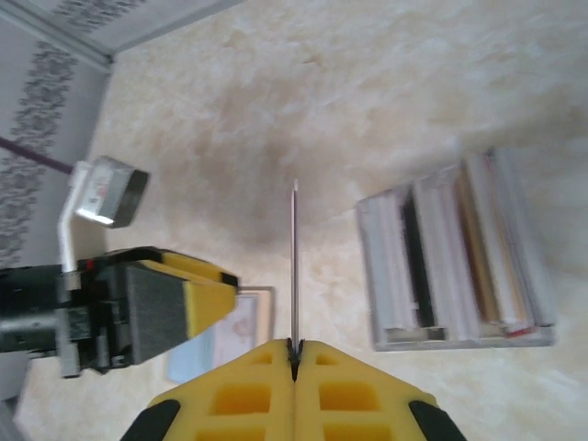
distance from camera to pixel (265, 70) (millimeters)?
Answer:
423 millimeters.
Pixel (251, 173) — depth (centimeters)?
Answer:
40.2 centimeters.
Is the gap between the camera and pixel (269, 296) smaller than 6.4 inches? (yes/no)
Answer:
No.
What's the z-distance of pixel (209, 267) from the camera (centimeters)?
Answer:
27.6 centimeters.
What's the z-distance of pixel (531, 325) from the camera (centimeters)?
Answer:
15.3 centimeters.
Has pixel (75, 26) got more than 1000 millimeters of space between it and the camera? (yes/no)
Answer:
No.
